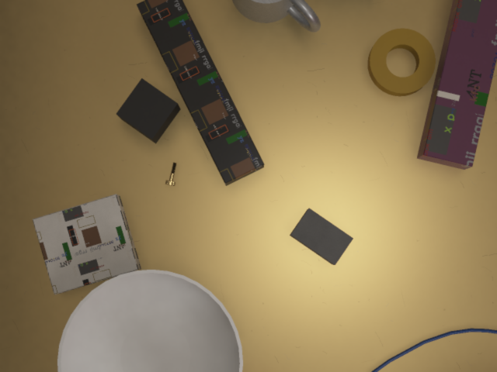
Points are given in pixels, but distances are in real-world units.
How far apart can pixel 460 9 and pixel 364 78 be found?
11.3cm

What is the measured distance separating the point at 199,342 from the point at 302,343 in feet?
0.327

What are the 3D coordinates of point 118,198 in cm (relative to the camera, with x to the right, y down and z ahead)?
(-12.4, 1.2, 98.7)

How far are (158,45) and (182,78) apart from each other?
39mm

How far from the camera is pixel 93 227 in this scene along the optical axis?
0.977 meters

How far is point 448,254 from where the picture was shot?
1.006m

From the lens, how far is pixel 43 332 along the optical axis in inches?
39.39

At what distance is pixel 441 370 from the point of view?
0.999 metres

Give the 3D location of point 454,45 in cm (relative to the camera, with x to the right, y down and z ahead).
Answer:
(19.5, -13.3, 98.0)

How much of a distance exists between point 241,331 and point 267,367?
0.043m

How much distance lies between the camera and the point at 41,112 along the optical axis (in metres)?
1.014

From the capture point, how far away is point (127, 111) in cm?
97.2

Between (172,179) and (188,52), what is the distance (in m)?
0.124

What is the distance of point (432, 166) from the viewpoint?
1.011m

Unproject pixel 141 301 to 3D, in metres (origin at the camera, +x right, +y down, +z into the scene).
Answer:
(-0.102, 0.111, 0.990)

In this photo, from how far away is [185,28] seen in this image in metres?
0.979

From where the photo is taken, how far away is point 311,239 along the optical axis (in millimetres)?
972

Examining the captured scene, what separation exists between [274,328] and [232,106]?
0.219 metres
